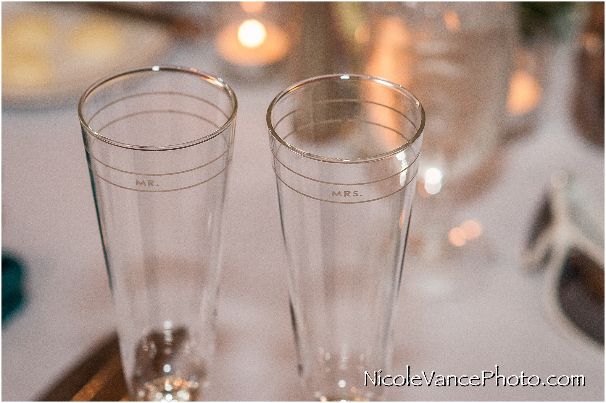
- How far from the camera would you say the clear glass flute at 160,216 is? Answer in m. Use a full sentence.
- Along the camera's viewing axis, the clear glass flute at 160,216 is 0.328 meters out.
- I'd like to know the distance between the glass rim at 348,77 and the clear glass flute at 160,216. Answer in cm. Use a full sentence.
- From the glass rim at 348,77 to the clear glass flute at 160,216 it is 8.5 centimeters.
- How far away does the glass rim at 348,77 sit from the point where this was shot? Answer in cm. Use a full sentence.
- The range from the camera to the glass rim at 348,77 is 32.9 centimeters.
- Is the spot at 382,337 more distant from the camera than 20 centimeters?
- Yes.
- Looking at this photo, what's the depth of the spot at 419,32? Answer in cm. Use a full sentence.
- The spot at 419,32 lies at roughly 48.4 centimeters from the camera.
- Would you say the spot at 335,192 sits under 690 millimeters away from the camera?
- Yes.
